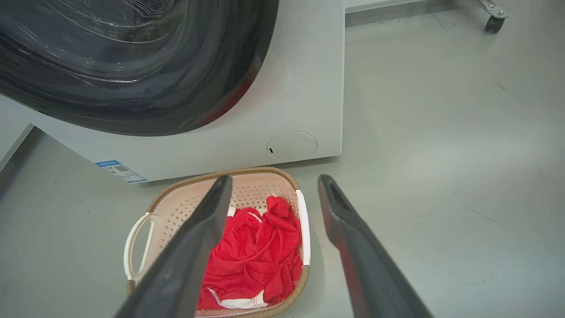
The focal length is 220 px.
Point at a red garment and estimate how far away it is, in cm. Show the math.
Pixel: (256, 261)
Opposite edges: (246, 208), (250, 298)
Apparent size = √((250 − 246)² + (298 − 208)²) = 90 px
Real size ≈ 16.9 cm
Distance = focal length × real size ÷ apparent size = 220 × 16.9 ÷ 90 = 41.3 cm
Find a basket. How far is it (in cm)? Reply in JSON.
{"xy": [259, 182], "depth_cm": 42.2}
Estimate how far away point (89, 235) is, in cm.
61.8
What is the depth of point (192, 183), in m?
0.419
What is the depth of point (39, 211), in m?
0.729
